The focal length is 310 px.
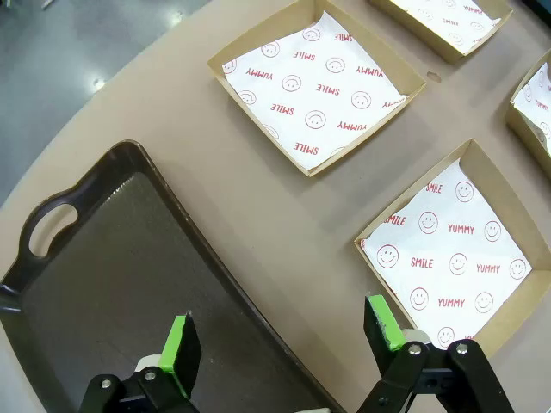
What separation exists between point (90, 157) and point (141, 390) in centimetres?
27.9

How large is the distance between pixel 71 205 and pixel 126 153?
8.4 cm

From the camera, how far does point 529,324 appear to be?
20.4 cm

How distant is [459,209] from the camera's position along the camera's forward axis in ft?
0.757

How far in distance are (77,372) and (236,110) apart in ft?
1.027

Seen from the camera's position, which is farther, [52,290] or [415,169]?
[52,290]

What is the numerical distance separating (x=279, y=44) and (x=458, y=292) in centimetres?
27.9

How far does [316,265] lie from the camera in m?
0.240

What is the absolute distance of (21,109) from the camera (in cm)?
85.1

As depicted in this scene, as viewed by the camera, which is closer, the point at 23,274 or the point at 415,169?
the point at 415,169

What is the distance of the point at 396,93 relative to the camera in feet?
0.830

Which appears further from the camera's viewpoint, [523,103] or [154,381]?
[523,103]

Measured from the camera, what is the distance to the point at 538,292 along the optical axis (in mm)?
204

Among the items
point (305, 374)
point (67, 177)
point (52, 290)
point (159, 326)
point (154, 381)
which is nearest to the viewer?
point (154, 381)

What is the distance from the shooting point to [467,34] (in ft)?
0.821

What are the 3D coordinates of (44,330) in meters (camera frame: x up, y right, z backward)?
(-0.134, -0.257, -0.261)

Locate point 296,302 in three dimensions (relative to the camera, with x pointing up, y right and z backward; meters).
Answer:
(-0.072, 0.017, -0.237)

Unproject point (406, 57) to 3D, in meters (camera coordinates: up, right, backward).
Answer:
(0.149, 0.129, -0.259)

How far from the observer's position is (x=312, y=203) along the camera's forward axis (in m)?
0.248

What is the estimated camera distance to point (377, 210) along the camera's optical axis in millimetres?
241

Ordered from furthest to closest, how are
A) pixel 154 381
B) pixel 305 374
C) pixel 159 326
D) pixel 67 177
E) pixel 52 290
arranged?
pixel 67 177
pixel 52 290
pixel 159 326
pixel 305 374
pixel 154 381

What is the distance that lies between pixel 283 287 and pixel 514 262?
0.682ft

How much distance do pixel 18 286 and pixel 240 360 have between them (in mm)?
284
